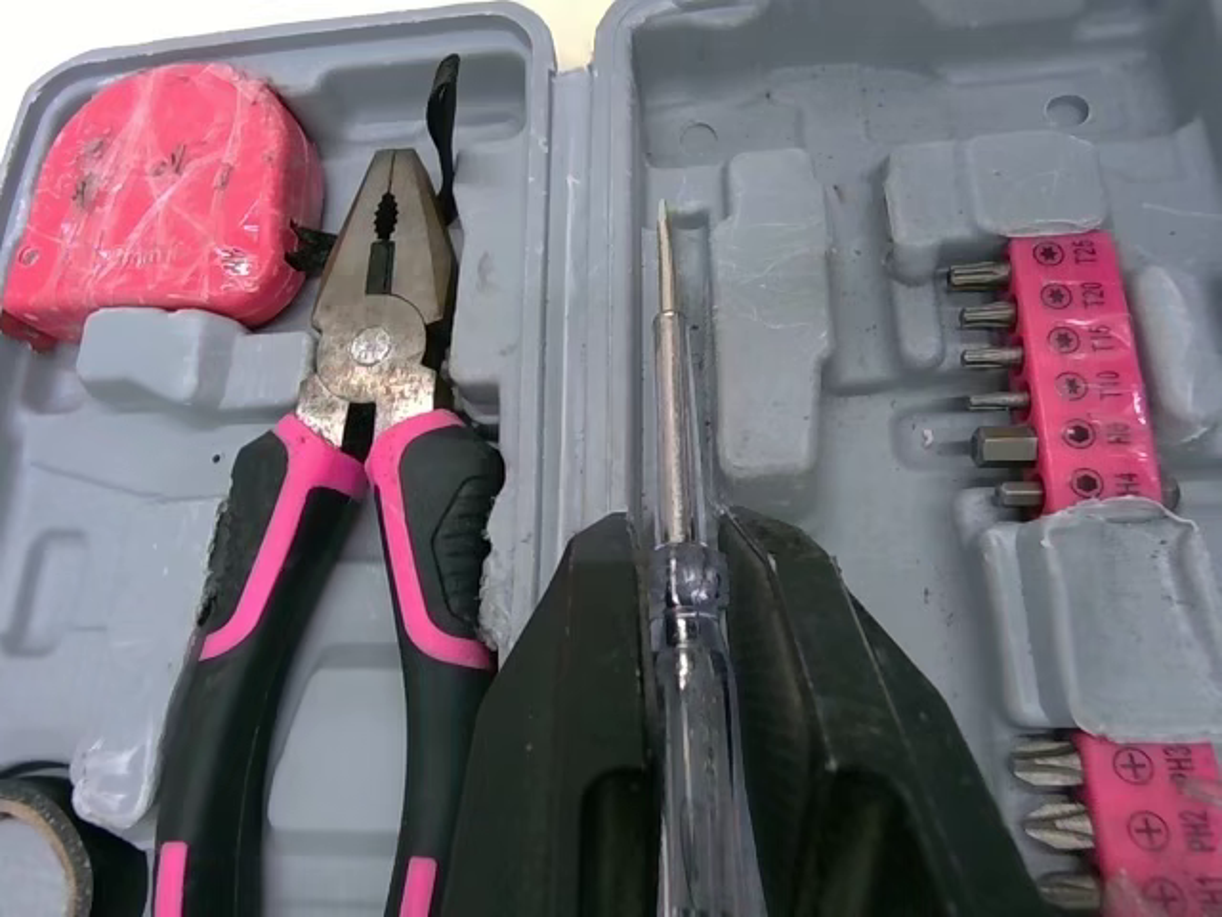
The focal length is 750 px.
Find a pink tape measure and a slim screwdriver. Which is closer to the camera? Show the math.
Pink tape measure: pixel (155, 191), depth ≈ 14.7 cm
Slim screwdriver: pixel (667, 423), depth ≈ 11.5 cm
Compare the depths: 11.5 < 14.7
Closer to the camera: slim screwdriver
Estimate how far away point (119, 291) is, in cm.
14.1
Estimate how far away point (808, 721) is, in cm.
6.1
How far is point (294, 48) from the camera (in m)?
0.16
